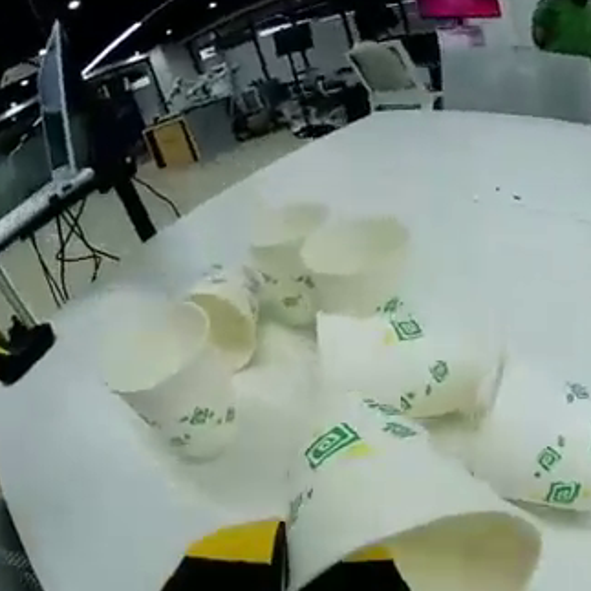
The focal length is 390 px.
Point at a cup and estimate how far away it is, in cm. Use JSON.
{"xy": [354, 257], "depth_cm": 22.9}
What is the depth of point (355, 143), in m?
0.750
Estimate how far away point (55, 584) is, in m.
0.183
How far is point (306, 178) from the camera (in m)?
0.625
